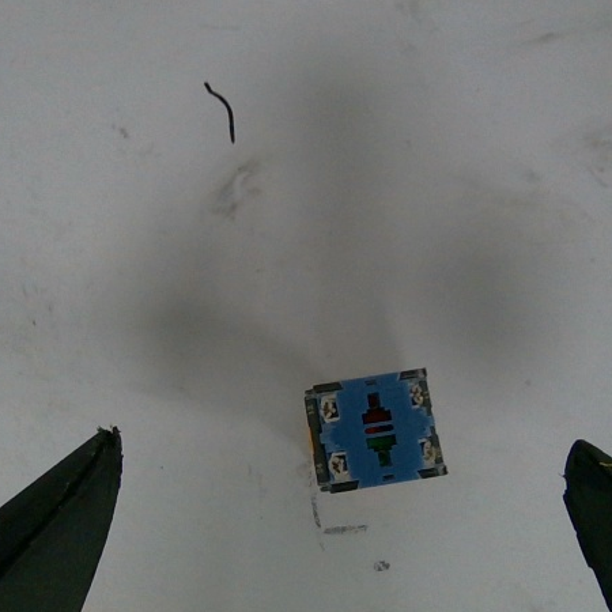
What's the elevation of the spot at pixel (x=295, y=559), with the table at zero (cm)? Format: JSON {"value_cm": 0.0}
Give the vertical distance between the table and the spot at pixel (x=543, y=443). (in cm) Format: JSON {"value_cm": 0.0}
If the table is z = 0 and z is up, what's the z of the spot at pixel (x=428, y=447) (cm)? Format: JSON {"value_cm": 7.4}
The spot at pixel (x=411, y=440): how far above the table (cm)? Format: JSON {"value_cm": 7.5}
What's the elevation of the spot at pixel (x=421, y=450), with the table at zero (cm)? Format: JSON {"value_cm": 7.5}
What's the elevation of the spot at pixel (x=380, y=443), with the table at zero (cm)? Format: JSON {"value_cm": 7.5}
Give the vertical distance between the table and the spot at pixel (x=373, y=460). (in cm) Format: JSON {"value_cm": 7.5}
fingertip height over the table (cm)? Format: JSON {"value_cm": 12.0}
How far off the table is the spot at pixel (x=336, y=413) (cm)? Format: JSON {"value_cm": 7.4}
